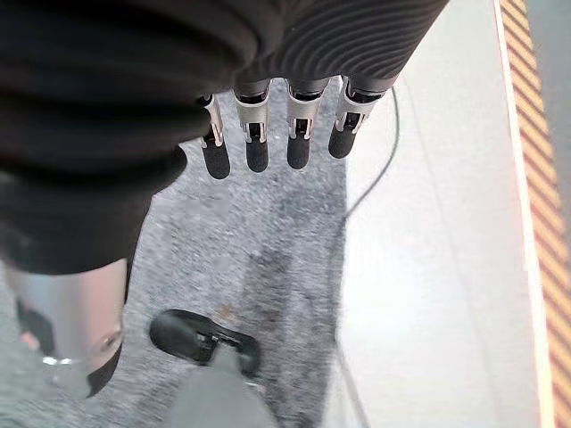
- closest to lens, the spot at pixel [452, 291] or the spot at pixel [519, 73]: The spot at pixel [452, 291].
- estimated depth of the spot at pixel [67, 412]: 0.461 m.
- the spot at pixel [353, 226] / the spot at pixel [67, 412] distance: 0.606 m.
